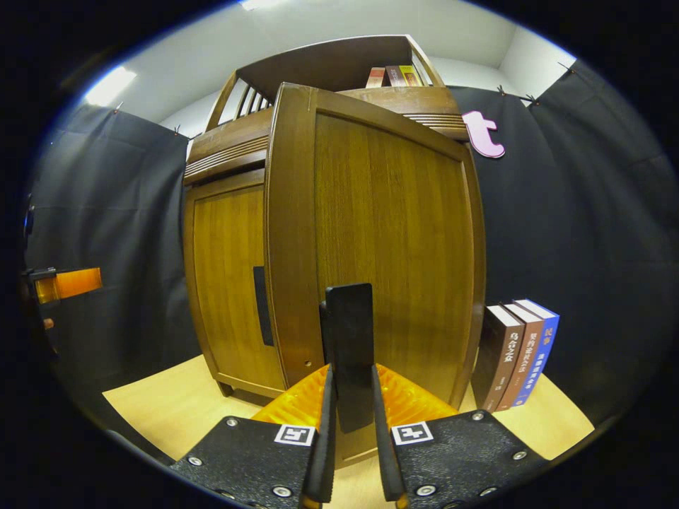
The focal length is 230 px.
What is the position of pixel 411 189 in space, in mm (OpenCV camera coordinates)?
(77, -80, 228)

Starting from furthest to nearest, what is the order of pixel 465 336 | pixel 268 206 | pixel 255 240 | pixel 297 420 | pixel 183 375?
1. pixel 183 375
2. pixel 255 240
3. pixel 465 336
4. pixel 268 206
5. pixel 297 420

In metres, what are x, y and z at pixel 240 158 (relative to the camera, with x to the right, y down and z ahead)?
(-0.190, -0.210, 0.369)

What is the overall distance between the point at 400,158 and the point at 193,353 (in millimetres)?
1371

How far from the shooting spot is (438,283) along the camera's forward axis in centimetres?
24.9

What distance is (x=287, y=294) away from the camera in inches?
6.07

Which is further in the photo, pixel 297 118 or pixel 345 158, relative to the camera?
pixel 345 158

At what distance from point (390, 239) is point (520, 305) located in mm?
430

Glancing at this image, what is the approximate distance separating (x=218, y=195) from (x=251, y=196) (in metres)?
0.089

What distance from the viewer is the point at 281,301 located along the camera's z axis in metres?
0.151

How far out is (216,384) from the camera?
0.524m

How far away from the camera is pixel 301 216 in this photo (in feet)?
0.532

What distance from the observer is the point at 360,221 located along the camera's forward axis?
0.640 feet

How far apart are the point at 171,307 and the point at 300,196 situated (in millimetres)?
1232

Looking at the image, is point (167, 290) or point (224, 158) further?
point (167, 290)

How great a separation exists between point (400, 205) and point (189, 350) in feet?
4.370

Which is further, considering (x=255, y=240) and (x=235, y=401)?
(x=235, y=401)

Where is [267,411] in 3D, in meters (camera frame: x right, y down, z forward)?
(-0.036, 0.088, 0.082)

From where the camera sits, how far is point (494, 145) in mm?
687

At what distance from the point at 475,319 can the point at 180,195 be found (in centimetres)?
139.1

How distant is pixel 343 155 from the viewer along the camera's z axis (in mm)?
186

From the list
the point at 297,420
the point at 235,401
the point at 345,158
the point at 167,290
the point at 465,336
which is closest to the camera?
the point at 297,420

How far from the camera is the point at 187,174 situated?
40.8 centimetres
